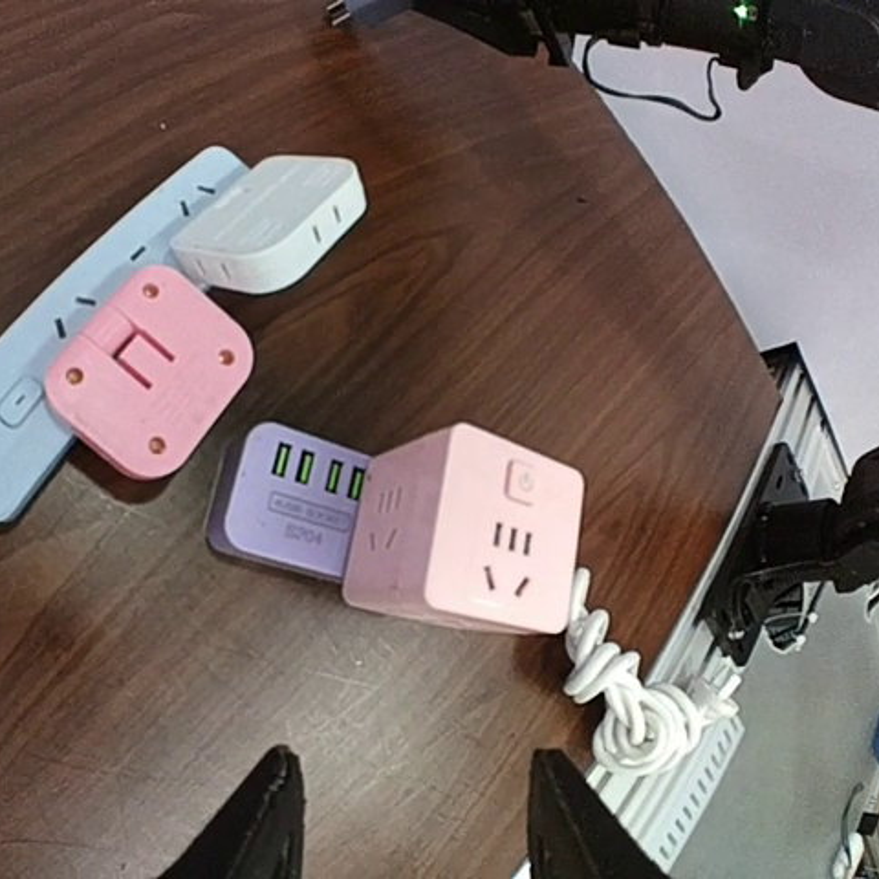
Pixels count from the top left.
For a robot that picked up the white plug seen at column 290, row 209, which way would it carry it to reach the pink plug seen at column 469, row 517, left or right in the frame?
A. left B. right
B
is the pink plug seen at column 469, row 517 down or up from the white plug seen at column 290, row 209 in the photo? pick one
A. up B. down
B
